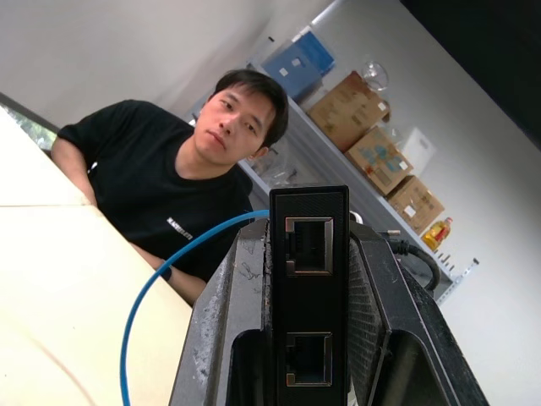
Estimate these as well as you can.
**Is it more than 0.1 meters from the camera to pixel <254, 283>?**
No.

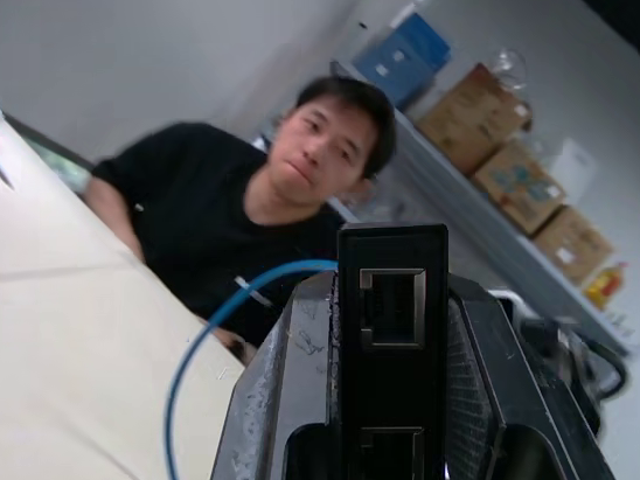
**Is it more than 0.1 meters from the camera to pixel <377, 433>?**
No.

